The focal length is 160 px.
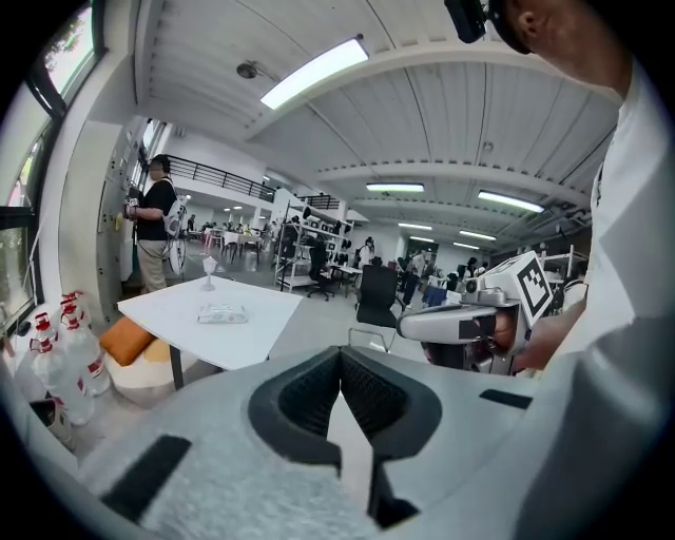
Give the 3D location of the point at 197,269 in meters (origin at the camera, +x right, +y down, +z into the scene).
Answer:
(-2.800, 0.031, 2.608)

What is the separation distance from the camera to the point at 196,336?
0.40m

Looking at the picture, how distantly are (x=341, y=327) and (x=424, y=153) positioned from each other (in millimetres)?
3078

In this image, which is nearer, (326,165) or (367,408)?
(367,408)

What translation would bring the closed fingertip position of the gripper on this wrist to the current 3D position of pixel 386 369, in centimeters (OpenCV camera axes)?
(1.7, -0.1, -3.8)

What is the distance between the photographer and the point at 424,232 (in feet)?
15.68

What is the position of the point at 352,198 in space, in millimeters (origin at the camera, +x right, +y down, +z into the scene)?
(510, -2231, 4873)

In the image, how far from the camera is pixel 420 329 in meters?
0.14

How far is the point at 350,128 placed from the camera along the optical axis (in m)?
1.90

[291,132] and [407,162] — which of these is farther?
[407,162]

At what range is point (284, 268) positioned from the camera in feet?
10.12

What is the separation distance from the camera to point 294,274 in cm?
358.5

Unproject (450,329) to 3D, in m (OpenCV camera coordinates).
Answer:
(0.113, 0.061, 0.132)

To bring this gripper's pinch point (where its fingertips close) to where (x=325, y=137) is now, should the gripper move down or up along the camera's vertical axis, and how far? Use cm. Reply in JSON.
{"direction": "up", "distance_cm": 225.1}

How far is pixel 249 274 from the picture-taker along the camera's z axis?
3445 millimetres

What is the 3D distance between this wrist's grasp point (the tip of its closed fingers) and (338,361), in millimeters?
18

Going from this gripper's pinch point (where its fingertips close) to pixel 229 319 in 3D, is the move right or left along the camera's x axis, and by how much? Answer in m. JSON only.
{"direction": "left", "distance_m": 0.426}

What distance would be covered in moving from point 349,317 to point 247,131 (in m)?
3.73

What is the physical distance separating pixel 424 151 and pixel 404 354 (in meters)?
3.04

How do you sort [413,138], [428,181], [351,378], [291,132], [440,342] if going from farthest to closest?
1. [428,181]
2. [291,132]
3. [413,138]
4. [440,342]
5. [351,378]

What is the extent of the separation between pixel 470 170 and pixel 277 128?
10.585 feet

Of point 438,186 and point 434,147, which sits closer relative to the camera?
point 434,147

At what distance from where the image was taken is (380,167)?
276.0 centimetres

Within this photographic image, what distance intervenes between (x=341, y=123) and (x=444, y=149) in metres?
1.58

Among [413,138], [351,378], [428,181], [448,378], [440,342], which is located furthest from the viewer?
[428,181]

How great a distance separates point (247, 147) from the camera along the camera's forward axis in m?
2.28

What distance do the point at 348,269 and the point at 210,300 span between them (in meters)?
3.30
